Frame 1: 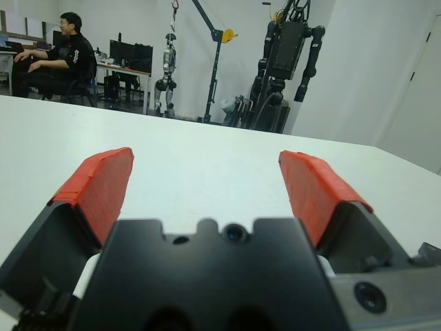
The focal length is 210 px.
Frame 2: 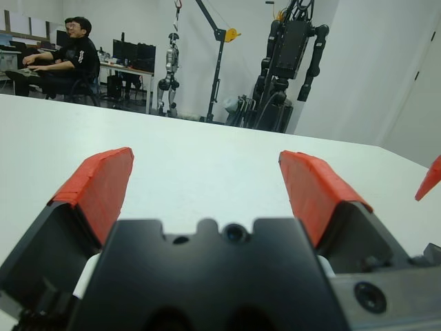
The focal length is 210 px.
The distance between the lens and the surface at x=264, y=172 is 0.40 metres.
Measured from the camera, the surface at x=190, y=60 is 2.86 metres away.
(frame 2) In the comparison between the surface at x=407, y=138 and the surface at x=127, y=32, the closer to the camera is the surface at x=407, y=138.
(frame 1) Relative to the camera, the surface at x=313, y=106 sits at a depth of 2.65 metres.
